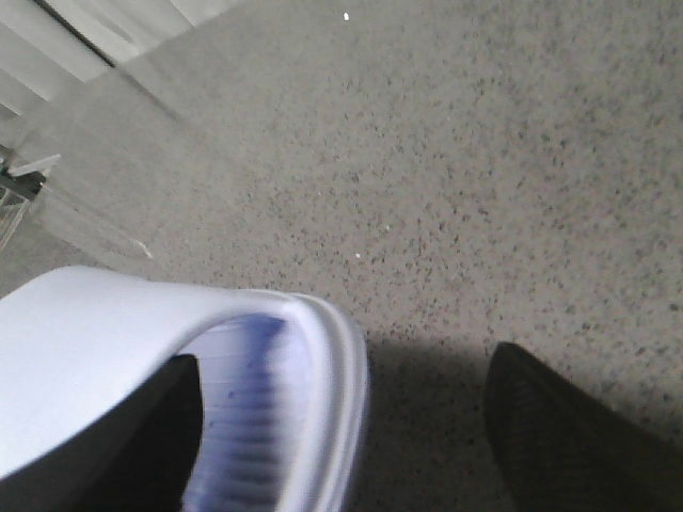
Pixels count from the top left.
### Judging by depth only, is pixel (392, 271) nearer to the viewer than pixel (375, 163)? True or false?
true

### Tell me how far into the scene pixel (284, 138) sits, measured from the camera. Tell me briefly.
Measured from the camera, pixel (284, 138) is 0.442 m away.

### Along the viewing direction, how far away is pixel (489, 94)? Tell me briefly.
The depth at pixel (489, 94) is 0.321 m.

